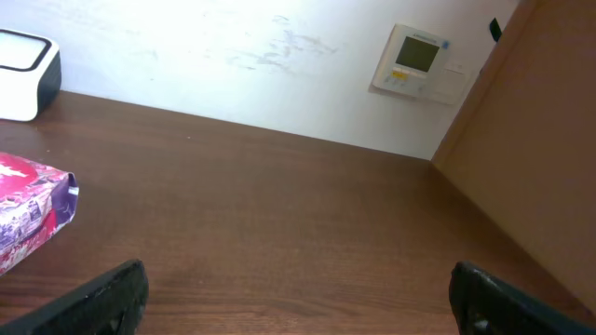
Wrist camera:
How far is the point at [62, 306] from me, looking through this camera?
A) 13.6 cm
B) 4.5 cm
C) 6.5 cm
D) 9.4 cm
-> C)
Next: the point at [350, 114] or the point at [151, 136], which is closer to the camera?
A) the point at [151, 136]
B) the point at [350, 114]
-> A)
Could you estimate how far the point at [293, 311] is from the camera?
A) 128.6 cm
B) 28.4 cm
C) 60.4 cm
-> B)
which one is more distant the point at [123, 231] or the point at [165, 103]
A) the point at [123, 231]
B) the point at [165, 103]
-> B)
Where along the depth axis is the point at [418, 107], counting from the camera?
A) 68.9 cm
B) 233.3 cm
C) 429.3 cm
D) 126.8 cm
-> A)
